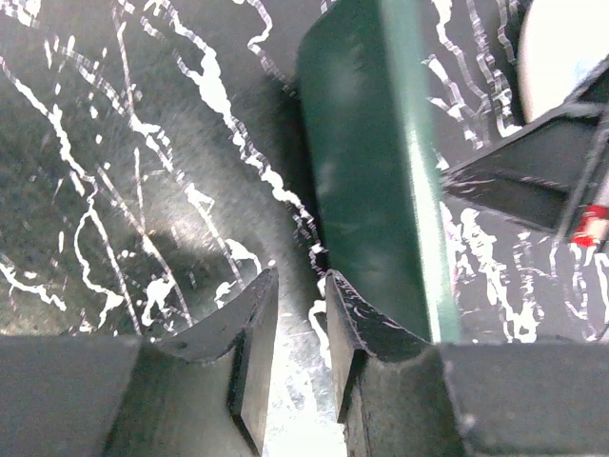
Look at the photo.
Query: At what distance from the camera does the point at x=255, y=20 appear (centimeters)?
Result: It's roughly 18.6 centimeters from the lens.
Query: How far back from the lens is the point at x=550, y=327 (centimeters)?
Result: 32.5 centimeters.
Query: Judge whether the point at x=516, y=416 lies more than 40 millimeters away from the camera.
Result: no
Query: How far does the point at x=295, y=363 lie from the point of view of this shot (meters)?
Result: 0.201 meters.
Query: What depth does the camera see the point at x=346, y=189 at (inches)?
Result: The point at x=346, y=189 sits about 6.5 inches away.
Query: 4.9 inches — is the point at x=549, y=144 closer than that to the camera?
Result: no
